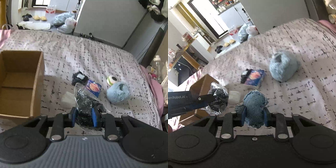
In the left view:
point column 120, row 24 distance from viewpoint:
48.4 inches
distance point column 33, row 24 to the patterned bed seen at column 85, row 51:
59.9 inches
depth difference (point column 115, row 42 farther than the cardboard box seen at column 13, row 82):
49.8 inches
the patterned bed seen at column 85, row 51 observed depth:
18.6 inches
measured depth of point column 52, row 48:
16.3 inches
